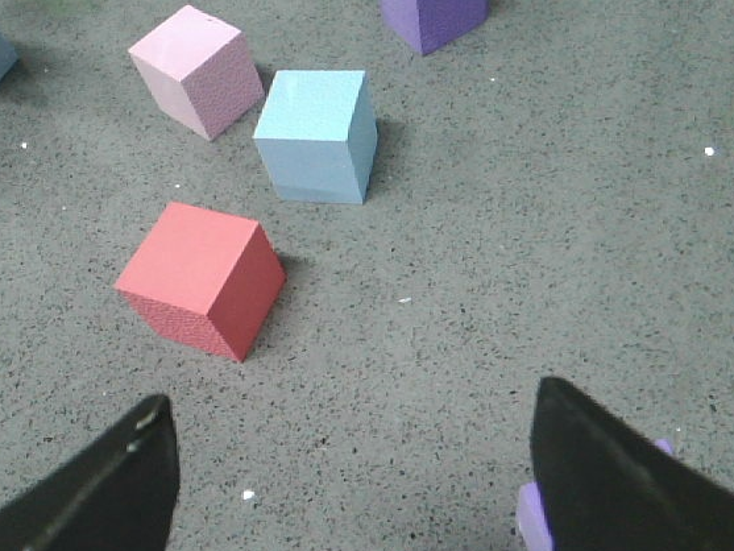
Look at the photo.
I want to know how far the point at x=477, y=253 is from the camera. Tell me briefly.
=> Roughly 39.7 centimetres.
I want to know how far the point at x=158, y=513 is from the camera. Tell me briefly.
=> Roughly 10.5 centimetres.
I want to know how far the point at x=459, y=514 is from the camera. Tell me briefly.
=> Roughly 32.0 centimetres.
